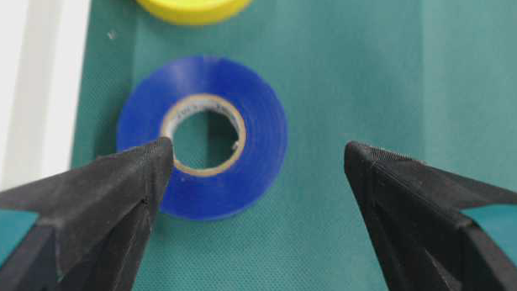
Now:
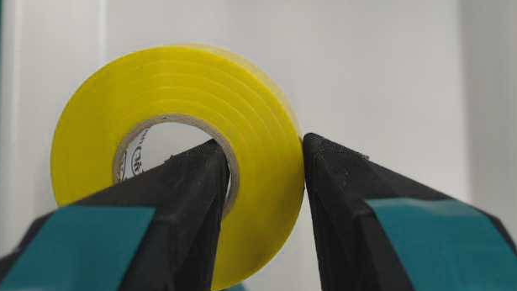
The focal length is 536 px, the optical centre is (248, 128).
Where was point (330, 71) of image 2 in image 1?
out of view
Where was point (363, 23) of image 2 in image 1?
out of view
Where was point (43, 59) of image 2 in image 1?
out of view
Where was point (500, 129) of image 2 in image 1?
out of view
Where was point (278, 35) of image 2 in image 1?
out of view
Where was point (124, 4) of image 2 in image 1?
out of view
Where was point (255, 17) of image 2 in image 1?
out of view
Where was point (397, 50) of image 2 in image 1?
out of view
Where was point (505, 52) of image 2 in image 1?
out of view
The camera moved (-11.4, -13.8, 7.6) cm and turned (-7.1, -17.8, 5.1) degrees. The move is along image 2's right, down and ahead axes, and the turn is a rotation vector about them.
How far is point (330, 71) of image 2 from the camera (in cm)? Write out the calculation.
In image 1: out of view, so can't triangulate
Estimated depth ≈ 22.0 cm
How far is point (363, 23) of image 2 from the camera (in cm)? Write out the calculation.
In image 1: out of view, so can't triangulate
Estimated depth ≈ 21.8 cm
